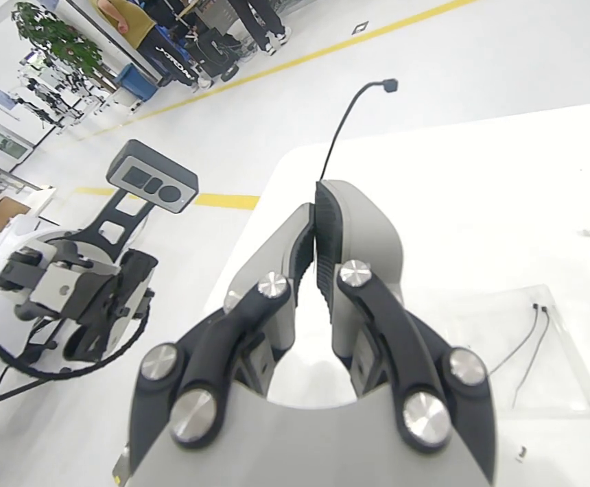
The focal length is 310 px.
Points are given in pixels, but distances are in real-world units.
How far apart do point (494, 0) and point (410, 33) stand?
1.544 feet

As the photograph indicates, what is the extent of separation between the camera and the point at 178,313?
1.79m

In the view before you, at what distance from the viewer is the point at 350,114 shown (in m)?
1.74

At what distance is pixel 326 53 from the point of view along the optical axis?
230.5 centimetres

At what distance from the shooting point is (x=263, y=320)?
0.08m

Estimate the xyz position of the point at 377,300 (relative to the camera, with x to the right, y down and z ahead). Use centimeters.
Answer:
(2.2, 1.4, 8.1)

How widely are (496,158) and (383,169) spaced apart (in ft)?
0.55

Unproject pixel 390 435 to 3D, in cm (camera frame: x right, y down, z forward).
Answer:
(1.8, 3.5, 6.2)

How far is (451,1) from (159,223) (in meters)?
2.60

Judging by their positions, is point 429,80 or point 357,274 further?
point 429,80

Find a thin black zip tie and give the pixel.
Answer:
(390, 86)

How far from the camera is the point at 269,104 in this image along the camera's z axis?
8.005 ft

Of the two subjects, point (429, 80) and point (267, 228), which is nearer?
point (267, 228)

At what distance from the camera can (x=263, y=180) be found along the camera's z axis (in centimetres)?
194.2

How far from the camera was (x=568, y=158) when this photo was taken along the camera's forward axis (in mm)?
327

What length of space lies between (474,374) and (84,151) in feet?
20.59

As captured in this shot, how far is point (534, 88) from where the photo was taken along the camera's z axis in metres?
1.11

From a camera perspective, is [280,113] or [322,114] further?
[280,113]

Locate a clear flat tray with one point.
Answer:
(560, 402)
